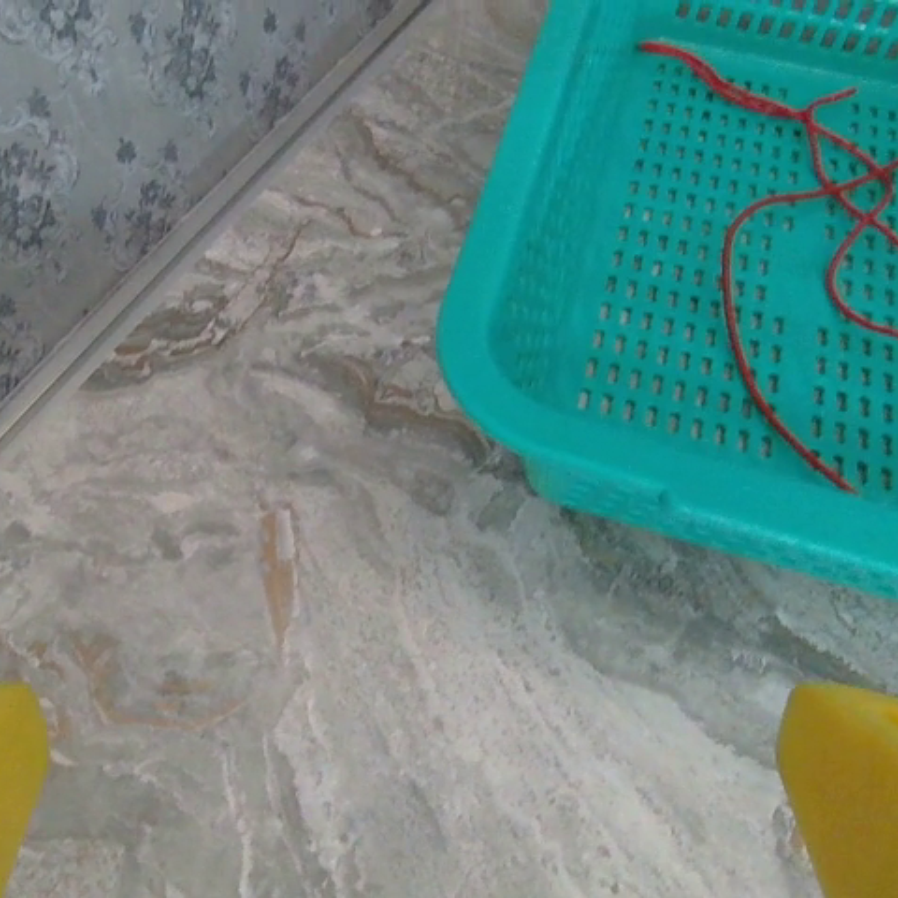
[INFO] side offset from the fingertips to the teal basket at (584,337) (cm): right 7
[INFO] fingertip plane to the teal basket (cm): 23
